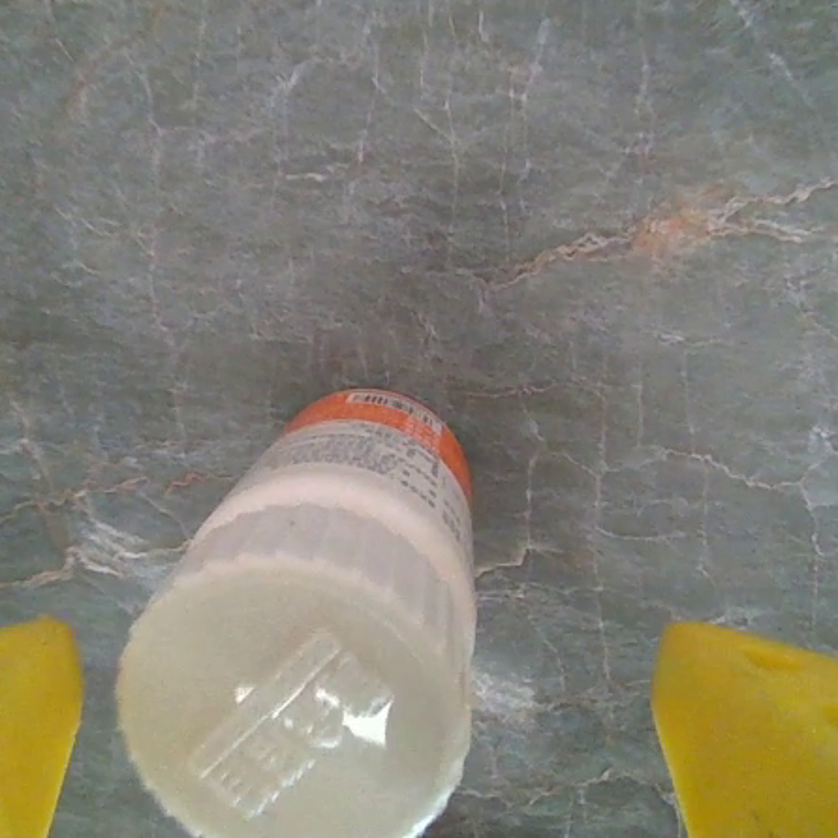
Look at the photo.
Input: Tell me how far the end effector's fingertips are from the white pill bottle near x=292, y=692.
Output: 0.015m
